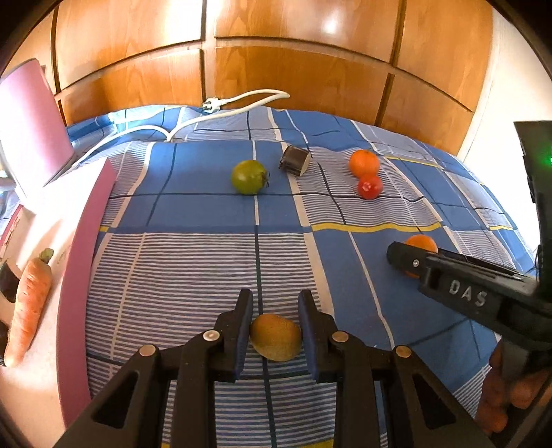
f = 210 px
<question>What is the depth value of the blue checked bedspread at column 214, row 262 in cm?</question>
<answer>I'd estimate 14.2 cm.</answer>
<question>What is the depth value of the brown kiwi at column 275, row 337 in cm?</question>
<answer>I'd estimate 9.5 cm.</answer>
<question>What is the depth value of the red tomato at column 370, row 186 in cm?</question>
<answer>I'd estimate 19.8 cm.</answer>
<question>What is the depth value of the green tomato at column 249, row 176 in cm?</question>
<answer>I'd estimate 17.9 cm.</answer>
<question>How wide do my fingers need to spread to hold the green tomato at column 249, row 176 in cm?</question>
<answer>Probably around 3.3 cm.</answer>
